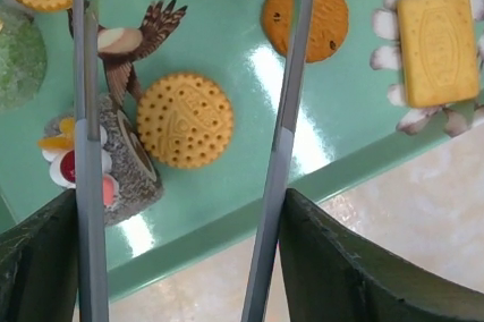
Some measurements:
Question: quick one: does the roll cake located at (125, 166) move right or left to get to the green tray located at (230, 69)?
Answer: Right

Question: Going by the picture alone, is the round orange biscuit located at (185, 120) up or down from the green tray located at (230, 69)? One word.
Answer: Down

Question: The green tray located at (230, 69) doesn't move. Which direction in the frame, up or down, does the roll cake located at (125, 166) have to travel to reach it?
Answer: Up

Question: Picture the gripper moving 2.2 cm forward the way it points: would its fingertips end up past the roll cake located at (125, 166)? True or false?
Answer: False

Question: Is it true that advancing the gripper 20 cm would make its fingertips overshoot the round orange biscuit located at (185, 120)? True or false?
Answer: True

